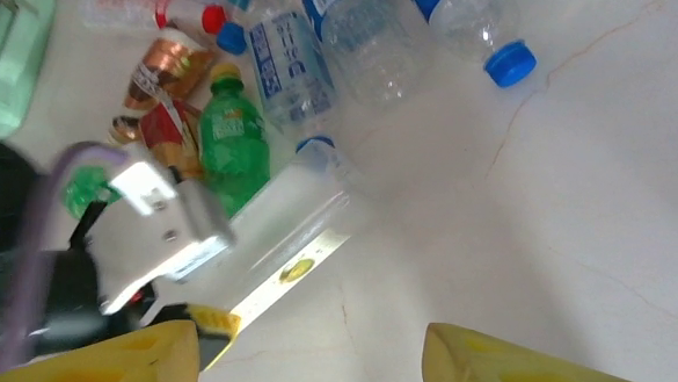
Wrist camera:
Which side of the image centre is crowded by the bottle at [471, 12], right or left?

right

If the arm slides the bottle at [471, 12] to the right in the image, does that move it toward or away from the yellow cap at [226, 70]?

away from

Suppose a robot drags the yellow cap at [226, 70] a little to the right. Relative to the image, is that away from the centre or toward the centre?

toward the centre

